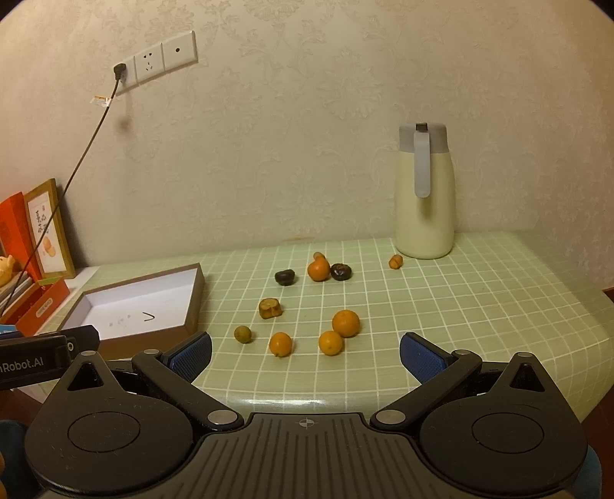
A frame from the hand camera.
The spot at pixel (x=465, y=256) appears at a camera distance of 529 millimeters.
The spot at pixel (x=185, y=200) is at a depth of 668 millimeters.
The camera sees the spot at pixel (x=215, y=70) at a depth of 513 millimeters.
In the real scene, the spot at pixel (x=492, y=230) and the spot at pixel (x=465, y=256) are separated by 182 millimeters, point to point.
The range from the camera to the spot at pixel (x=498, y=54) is 417 millimeters.
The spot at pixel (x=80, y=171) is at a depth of 638 millimeters.
